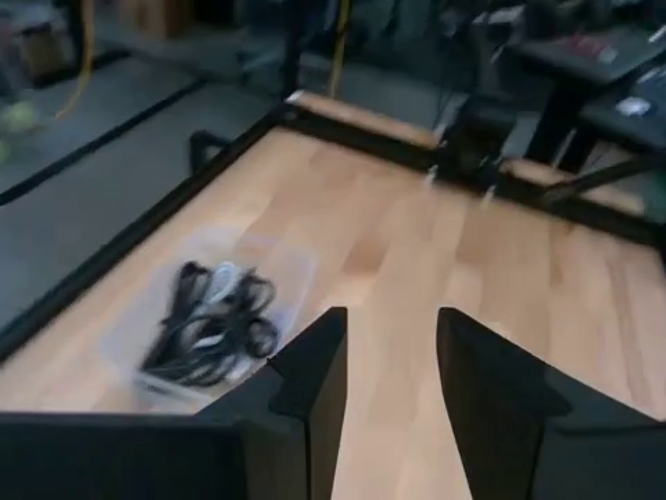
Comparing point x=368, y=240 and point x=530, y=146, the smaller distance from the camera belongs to point x=368, y=240.
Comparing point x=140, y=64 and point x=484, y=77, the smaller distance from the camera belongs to point x=484, y=77.
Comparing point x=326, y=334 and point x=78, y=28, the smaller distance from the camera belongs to point x=326, y=334.
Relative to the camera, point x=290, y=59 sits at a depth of 2682 millimetres.
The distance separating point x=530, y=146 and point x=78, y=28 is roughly 3150 millimetres.
